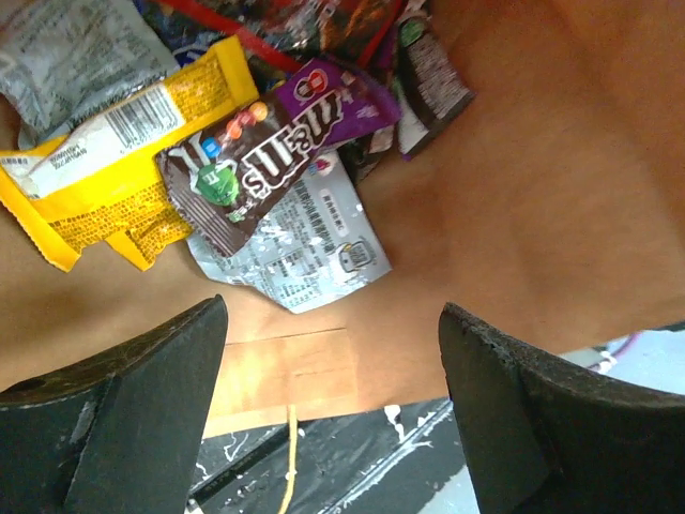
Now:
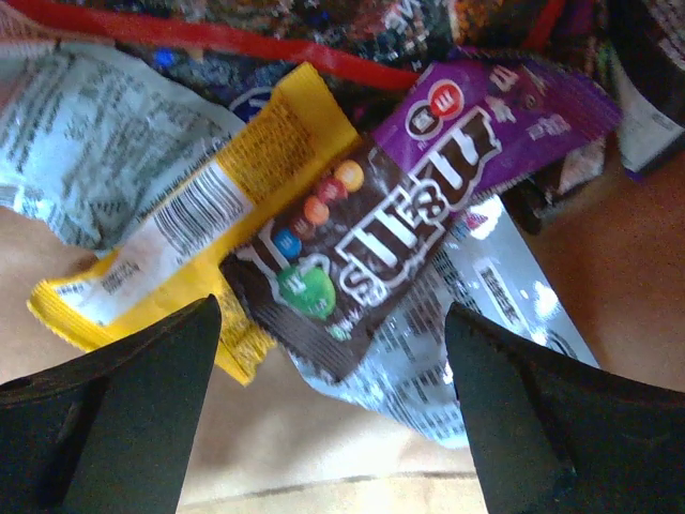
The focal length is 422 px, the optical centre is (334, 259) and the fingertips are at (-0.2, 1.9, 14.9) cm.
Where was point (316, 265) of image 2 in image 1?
[228, 166]
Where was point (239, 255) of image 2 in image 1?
[171, 153]
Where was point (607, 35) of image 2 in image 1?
[397, 73]
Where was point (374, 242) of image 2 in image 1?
[266, 158]
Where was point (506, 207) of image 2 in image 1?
[340, 157]
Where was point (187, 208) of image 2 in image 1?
[136, 113]
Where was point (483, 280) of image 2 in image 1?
[324, 201]
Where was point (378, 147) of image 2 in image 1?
[276, 96]
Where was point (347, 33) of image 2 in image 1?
[262, 26]
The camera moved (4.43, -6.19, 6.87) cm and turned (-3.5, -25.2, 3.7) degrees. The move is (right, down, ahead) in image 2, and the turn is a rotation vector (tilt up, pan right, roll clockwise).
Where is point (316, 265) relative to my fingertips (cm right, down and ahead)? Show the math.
In image 1: (228, 166)
Lens distortion: small
Corrected for the turn = (228, 166) rotated by (3.5, 25.2, -3.7) degrees = (410, 141)
Shift in y = 141 − 265 = -124 px
Pixels from centre = 141 − 259 = -118 px
Depth = (focal length × move down − pixels from centre × move ahead) / shift = (422 × (-6.19) − (-118) × 6.87) / (-124) = (-2612.18 − (-810.66)) / (-124) = -1801.52 / (-124) = 14.5 cm
Right of the camera = (x − centre x) × depth / focal length = (316 − 334) × 14.5 / 422 = -0.6 cm
Down from the camera = (y − centre y) × depth / focal length = (265 − 259) × 14.5 / 422 = 0.2 cm
Offset = (right, down, depth) − fingertips = (-0.6, 0.2, 14.5) − (-0.2, 1.9, 14.9) = (-0.4, -1.7, -0.4) cm
Is that point where the fingertips would close? maybe
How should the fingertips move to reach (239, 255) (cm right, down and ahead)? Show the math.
In image 1: (171, 153)
Lens distortion: small
Corrected for the turn = (171, 153) rotated by (3.5, 25.2, -3.7) degrees = (356, 138)
Shift in x = 356 − 239 = 117 px
Pixels from centre = 356 − 334 = 22 px
Depth = (focal length × move right − pixels from centre × move ahead) / shift = (422 × 4.43 − 22 × 6.87) / 117 = (1869.46 − 151.14) / 117 = 1718.32 / 117 = 14.7 cm
Right of the camera = (x − centre x) × depth / focal length = (239 − 334) × 14.7 / 422 = -3.3 cm
Down from the camera = (y − centre y) × depth / focal length = (255 − 259) × 14.7 / 422 = -0.1 cm
Offset = (right, down, depth) − fingertips = (-3.3, -0.1, 14.7) − (-0.2, 1.9, 14.9) = (-3.1, -2.0, -0.2) cm
Is that point where the fingertips would close? maybe
